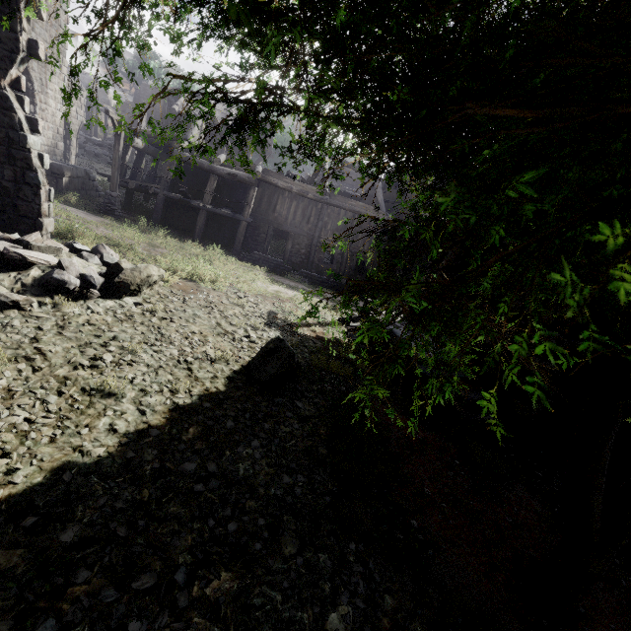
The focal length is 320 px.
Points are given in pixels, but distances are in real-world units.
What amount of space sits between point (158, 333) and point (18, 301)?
2483 mm

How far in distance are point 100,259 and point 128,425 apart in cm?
613

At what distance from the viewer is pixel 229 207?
66.2ft

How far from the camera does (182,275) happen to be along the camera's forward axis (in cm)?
1119

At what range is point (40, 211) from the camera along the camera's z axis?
852cm

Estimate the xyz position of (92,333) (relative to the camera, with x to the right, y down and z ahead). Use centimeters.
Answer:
(-442, 36, 625)

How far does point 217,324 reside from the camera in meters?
8.67

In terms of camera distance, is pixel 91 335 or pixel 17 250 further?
pixel 17 250

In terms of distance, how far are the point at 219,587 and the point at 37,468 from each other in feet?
8.09

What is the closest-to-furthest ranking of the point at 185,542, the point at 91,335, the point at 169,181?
the point at 185,542, the point at 91,335, the point at 169,181

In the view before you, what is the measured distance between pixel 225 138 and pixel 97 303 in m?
6.86

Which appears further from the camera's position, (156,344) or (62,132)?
(62,132)

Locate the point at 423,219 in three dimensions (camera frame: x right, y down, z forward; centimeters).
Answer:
(132, -117, 384)

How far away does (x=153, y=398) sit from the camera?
5.25 meters

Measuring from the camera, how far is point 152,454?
4.31 meters

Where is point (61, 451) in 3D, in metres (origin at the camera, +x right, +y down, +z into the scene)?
(-3.15, 1.68, 3.91)

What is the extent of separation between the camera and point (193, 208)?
63.1ft

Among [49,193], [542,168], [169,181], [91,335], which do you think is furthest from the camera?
[169,181]

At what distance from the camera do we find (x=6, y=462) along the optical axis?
3.56 m

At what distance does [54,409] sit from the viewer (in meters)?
4.37

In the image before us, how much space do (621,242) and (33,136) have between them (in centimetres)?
1165

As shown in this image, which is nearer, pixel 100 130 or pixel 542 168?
pixel 542 168

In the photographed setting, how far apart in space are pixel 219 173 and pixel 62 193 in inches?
310
